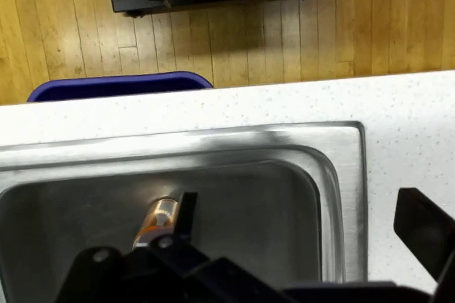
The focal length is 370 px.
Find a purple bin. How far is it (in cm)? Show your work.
Location: (120, 85)
Opposite edges: (31, 92), (204, 78)
Size in the image = sqrt((204 - 31)**2 + (92 - 78)**2) = 174 px
Actual size ~ 33.0 cm
Distance from the camera = focal length * actual size / size in the image = 370 * 33.0 / 174 = 70.2 cm
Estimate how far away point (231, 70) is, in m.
1.24
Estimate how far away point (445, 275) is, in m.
0.09
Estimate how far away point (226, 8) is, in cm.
119.2
